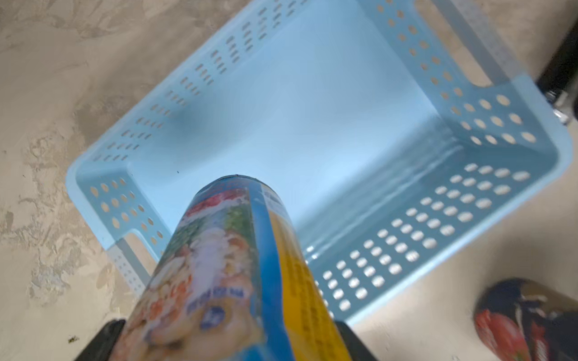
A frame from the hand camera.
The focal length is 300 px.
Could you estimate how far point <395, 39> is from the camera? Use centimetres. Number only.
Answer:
28.6
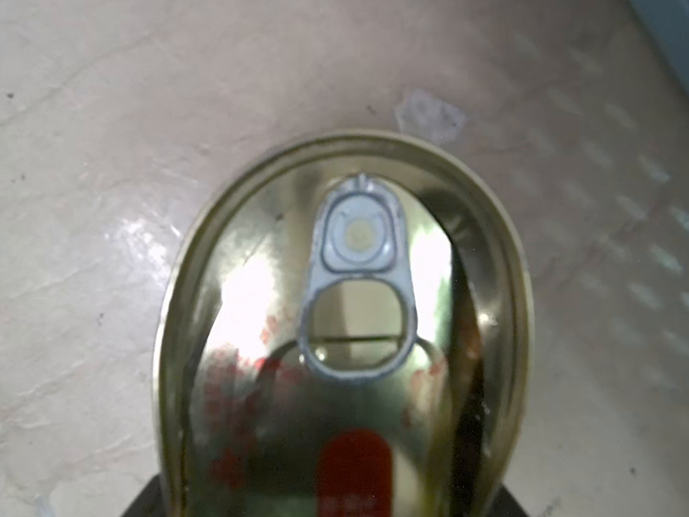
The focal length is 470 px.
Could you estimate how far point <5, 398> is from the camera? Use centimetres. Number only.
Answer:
12.7
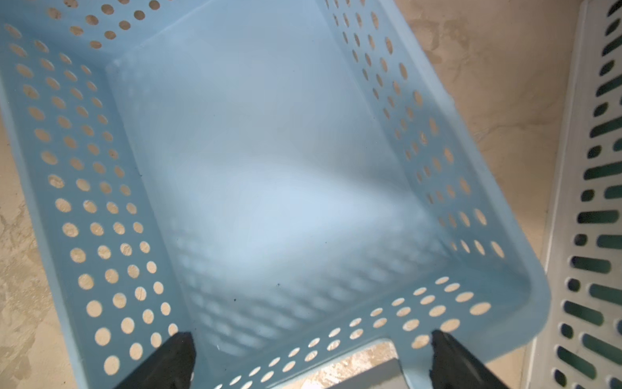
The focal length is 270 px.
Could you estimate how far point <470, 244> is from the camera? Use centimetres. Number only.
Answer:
14.8
